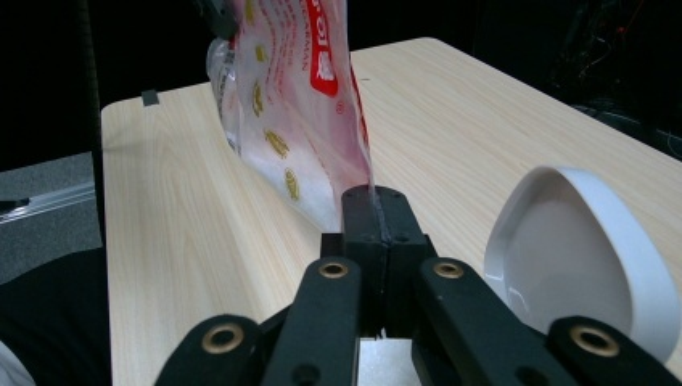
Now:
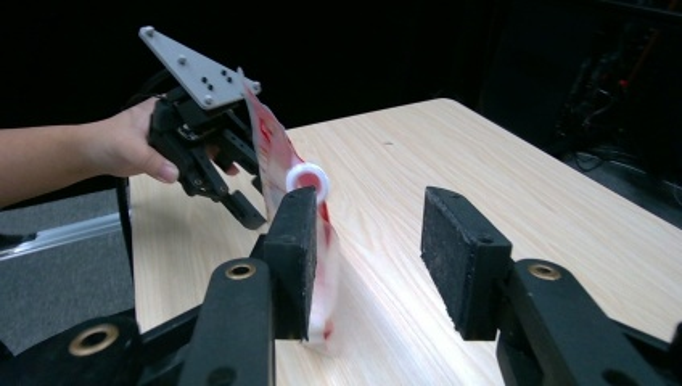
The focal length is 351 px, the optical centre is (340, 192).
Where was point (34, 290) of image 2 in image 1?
[31, 252]
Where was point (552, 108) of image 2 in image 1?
[546, 58]
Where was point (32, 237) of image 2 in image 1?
[26, 202]
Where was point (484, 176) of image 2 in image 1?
[462, 106]
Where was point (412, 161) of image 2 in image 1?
[389, 95]
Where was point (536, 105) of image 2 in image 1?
[530, 55]
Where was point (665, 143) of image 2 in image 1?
[661, 91]
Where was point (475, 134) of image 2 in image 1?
[456, 69]
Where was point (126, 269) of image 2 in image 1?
hidden
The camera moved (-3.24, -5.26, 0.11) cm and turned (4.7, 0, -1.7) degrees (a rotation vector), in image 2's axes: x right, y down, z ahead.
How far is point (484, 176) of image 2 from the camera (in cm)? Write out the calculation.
Same point in image 1: (462, 106)
Lens distortion: small
With the camera's turn undone = (462, 106) rotated by (-4.7, 0, 1.7) degrees = (462, 140)
Parallax in y = 140 - 176 = -36 px
Pixels from centre = 140 - 192 = -52 px
Depth = (focal length * move down - pixels from centre * move ahead) / parallax = (351 * (-5.26) - (-52) * 0.11) / (-36) = (-1846.26 - (-5.72)) / (-36) = -1840.54 / (-36) = 51.1 cm
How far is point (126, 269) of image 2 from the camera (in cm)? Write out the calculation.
Same point in image 1: hidden, so can't triangulate
Depth: about 110.7 cm
